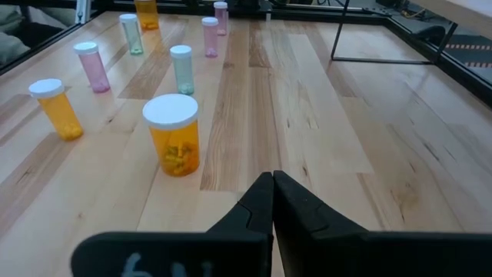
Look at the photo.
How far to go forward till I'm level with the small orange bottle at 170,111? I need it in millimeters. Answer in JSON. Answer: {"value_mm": 103}
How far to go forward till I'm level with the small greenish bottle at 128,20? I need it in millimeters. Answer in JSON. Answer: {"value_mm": 346}
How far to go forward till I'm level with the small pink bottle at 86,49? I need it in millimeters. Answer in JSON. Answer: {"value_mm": 224}
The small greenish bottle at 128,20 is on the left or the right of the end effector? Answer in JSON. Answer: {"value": "left"}
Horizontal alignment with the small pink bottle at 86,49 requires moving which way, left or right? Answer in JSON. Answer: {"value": "left"}
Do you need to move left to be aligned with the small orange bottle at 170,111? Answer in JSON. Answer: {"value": true}
